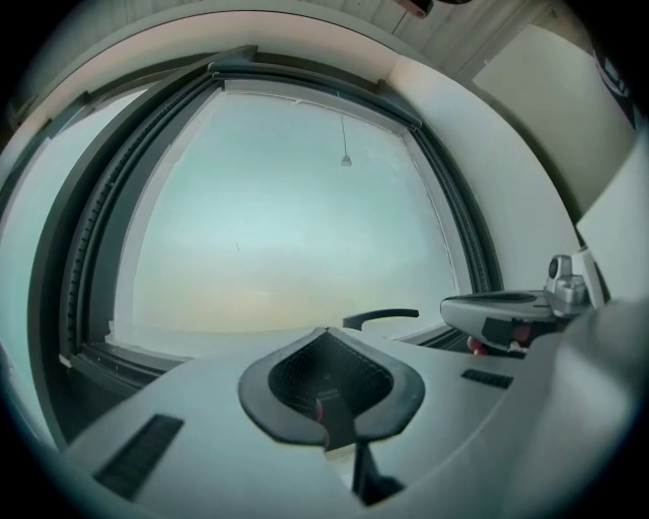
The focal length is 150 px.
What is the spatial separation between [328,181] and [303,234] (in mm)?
145

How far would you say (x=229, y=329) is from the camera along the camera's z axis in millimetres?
180

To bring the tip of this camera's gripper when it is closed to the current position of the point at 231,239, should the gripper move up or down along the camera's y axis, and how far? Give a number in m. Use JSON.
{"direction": "up", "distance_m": 0.080}

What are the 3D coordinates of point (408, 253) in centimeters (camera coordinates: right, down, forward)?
(19.3, -0.6, 33.0)

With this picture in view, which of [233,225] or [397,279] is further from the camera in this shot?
[397,279]

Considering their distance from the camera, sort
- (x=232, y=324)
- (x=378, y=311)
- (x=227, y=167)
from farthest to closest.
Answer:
(x=227, y=167) → (x=378, y=311) → (x=232, y=324)

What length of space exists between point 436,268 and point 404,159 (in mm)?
418

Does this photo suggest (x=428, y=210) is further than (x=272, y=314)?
Yes

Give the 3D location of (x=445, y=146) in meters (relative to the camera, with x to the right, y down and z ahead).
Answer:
(0.487, -0.445, 0.442)

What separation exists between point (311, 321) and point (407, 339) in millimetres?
183

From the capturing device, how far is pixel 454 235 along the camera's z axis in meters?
0.374

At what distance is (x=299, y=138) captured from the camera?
1.110 feet

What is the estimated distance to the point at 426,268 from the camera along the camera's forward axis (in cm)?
33.9

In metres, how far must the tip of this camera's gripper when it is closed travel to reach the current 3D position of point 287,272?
0.141

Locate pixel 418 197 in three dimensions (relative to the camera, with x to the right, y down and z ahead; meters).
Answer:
(0.297, -0.189, 0.427)

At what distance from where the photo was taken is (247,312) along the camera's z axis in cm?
19.5

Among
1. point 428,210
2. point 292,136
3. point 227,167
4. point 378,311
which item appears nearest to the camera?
point 378,311

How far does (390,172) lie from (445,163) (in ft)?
0.789

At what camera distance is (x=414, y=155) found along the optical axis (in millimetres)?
505

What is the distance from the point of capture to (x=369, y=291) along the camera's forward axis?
0.267 m

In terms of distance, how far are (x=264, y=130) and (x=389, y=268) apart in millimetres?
452

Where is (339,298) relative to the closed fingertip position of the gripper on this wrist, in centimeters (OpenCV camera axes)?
(1.5, 1.6, 13.5)

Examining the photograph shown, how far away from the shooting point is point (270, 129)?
0.319m

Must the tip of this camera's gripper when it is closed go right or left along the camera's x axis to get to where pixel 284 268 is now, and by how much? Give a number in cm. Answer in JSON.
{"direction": "left", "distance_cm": 7.1}

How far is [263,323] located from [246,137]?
404 millimetres

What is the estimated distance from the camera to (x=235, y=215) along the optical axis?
23.1 cm
